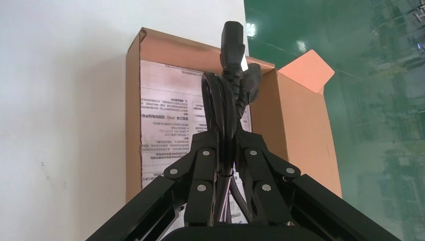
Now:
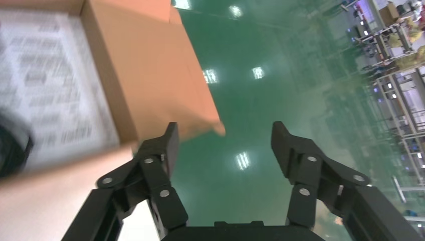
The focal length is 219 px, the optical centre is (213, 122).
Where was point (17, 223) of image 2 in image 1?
out of view
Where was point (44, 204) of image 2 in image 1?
out of view
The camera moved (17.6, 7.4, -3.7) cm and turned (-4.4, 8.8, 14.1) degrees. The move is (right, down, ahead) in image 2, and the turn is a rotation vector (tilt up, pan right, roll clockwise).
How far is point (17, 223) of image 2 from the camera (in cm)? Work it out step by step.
In image 1: out of view, so can't triangulate
Estimated depth: about 23.7 cm
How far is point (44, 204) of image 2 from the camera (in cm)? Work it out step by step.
In image 1: out of view, so can't triangulate
Estimated depth: about 25.5 cm
